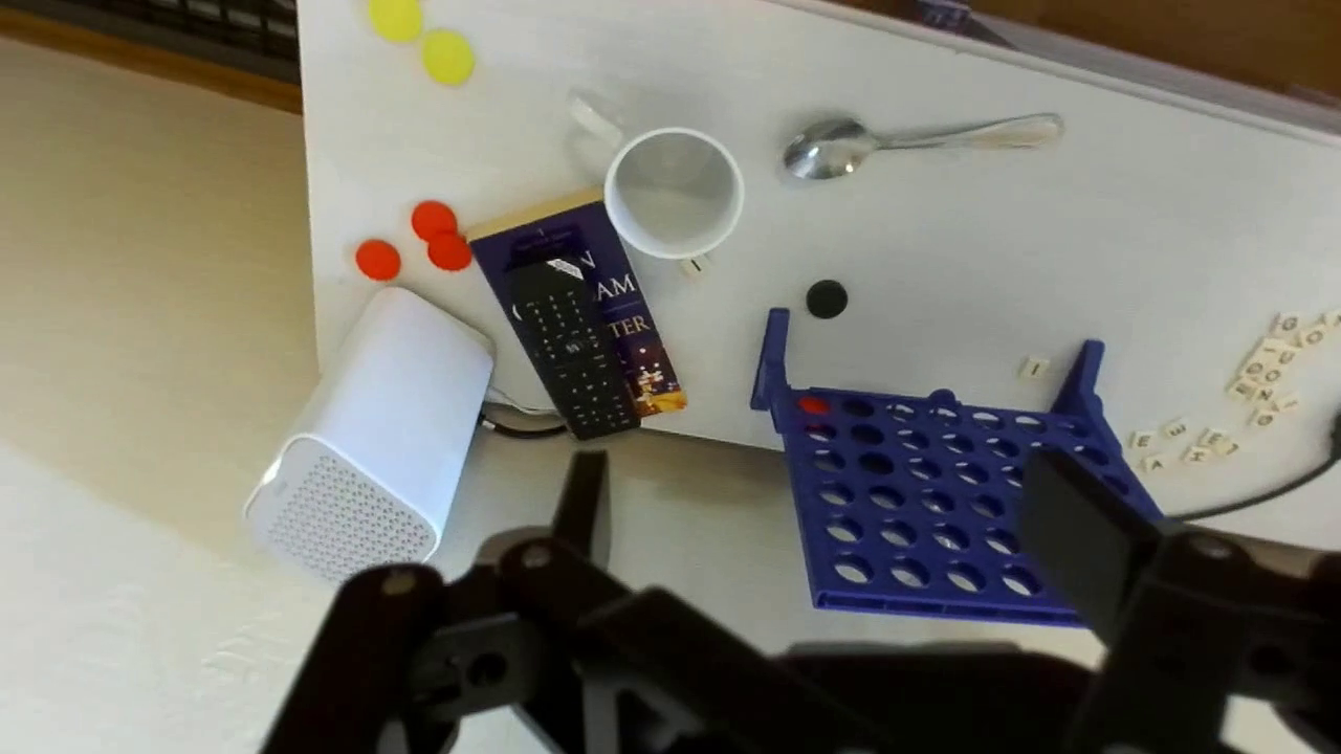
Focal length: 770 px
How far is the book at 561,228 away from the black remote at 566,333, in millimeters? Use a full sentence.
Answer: Measured point to point, the book at 561,228 and the black remote at 566,333 are 75 millimeters apart.
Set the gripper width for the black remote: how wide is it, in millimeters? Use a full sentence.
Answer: A gripper closing on the black remote needs an opening of about 63 millimeters.
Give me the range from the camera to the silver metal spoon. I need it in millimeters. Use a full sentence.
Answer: The silver metal spoon is at a depth of 518 millimeters.
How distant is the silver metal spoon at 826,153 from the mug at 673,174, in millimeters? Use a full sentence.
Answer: The actual distance between the mug at 673,174 and the silver metal spoon at 826,153 is close to 104 millimeters.
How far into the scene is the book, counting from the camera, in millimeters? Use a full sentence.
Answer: From the viewpoint of this photo, the book is 540 millimeters away.
